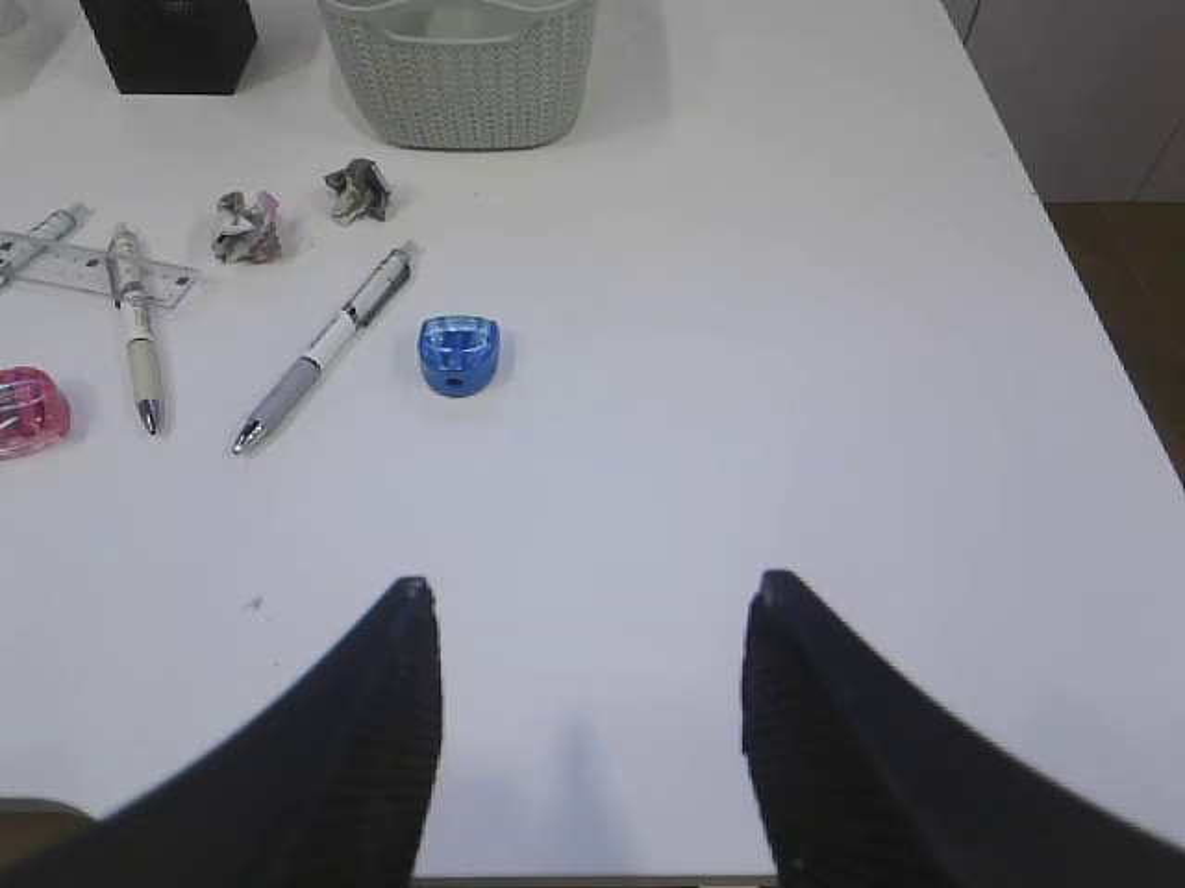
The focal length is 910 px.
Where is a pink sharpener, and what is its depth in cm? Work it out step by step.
Pixel: (23, 407)
Opposite edges: (36, 369), (36, 450)
Span in the image = 450 − 369 = 81 px
Real span ≈ 3.7 cm
Distance from the camera = focal length × real span / span in the image = 910 × 3.7 / 81 = 41.6 cm
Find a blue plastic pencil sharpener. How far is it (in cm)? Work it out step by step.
Pixel: (458, 352)
Opposite edges: (419, 356), (498, 356)
Span in the image = 498 − 419 = 79 px
Real span ≈ 3.6 cm
Distance from the camera = focal length × real span / span in the image = 910 × 3.6 / 79 = 41.5 cm
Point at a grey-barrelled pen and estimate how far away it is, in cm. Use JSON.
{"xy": [321, 348], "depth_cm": 43.0}
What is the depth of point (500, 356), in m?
0.441
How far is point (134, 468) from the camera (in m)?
0.398
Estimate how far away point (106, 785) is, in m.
0.318
